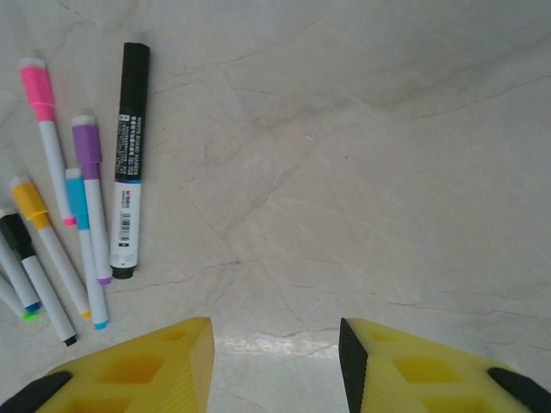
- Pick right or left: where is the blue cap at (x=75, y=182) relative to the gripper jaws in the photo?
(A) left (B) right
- (A)
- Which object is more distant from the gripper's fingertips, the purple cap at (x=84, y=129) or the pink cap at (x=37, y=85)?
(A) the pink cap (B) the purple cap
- (A)
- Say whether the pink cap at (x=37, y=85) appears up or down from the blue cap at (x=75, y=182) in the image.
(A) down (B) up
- (B)
